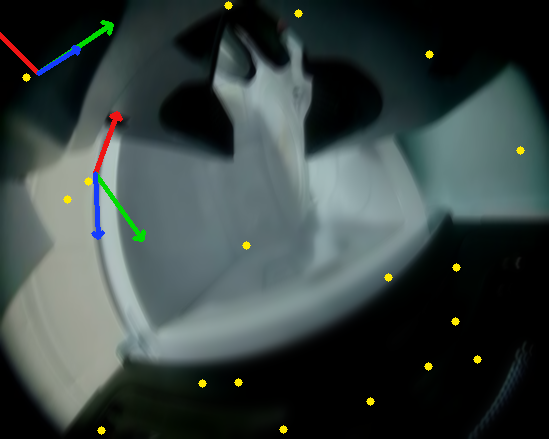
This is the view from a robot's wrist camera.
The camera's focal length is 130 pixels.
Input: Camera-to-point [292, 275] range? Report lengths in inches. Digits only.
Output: 6.2
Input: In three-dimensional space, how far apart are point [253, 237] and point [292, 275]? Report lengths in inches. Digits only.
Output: 7.0
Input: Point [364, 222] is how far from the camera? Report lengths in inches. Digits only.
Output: 4.2
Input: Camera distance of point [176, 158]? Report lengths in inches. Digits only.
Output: 7.6
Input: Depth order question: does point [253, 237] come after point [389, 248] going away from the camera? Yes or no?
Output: yes
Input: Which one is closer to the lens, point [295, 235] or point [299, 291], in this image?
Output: point [299, 291]
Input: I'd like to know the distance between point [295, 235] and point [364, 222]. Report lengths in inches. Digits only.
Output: 8.2
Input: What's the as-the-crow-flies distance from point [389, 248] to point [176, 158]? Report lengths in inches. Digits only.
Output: 12.2
